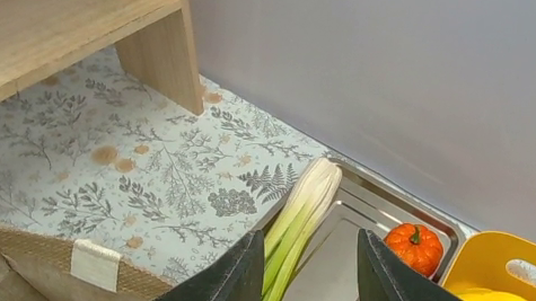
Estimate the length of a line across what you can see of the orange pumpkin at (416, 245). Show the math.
Physical span ≈ 7.4 cm
Opposite edges: (392, 228), (439, 262)
Span in the image = √((439 - 392)² + (262 - 228)²) = 58 px
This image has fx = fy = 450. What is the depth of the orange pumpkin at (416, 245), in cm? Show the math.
Distance = focal length × physical span / span in the image = 450 × 7.4 / 58 = 57.4 cm
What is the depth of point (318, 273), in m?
0.595
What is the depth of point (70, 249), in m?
0.316
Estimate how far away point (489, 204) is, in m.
0.651
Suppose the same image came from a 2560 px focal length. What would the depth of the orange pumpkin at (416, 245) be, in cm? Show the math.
Distance = focal length × physical span / span in the image = 2560 × 7.4 / 58 = 326.6 cm
